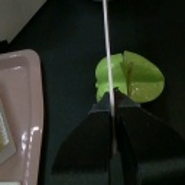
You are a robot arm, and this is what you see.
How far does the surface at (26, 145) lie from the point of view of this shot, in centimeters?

roughly 25.4 cm

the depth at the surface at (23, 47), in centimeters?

roughly 31.6 cm

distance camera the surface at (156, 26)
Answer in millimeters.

roughly 297 mm

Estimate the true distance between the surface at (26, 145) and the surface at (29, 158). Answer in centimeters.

roughly 1.6 cm

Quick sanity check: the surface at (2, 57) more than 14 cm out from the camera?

yep

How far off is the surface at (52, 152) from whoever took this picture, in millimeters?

roughly 250 mm

